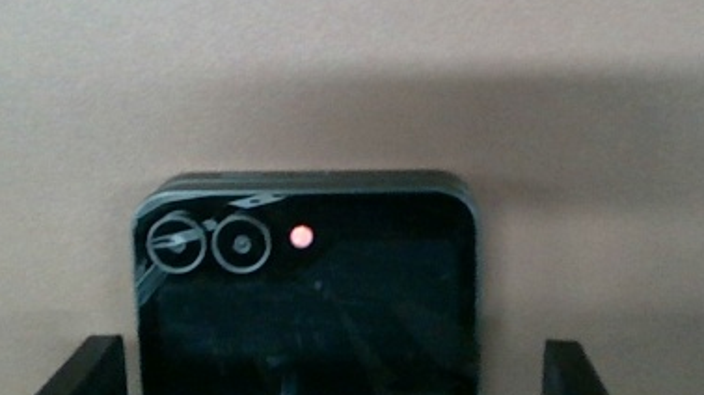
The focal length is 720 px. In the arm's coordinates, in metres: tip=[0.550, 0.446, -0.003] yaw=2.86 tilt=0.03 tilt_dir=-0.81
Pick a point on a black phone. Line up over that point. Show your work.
Black phone: pixel (304, 364)
Spot straight below the gripper: (340, 358)
Offset right in the picture ≈ -0.006 m
Offset up in the picture ≈ 0.006 m
Picture right, in the arm's axes = (cos(yaw), sin(yaw)) = (cos(2.86), sin(2.86)) = (-0.961, 0.278)
Picture up, in the arm's axes = (-sin(yaw), cos(yaw)) = (-0.278, -0.961)
Move = offset right · picture right + offset up · picture up = -0.006 · (-0.961, 0.278) + 0.006 · (-0.278, -0.961) = (0.004, -0.007) m
Target = tip + move = (0.550, 0.446) + (0.004, -0.007) = (0.554, 0.439) m
Distance to move = √(0.004² + (-0.007)²) = 0.008 m
Lined up to begin with (within 0.02 m)? 0.008 < 0.02, so yes
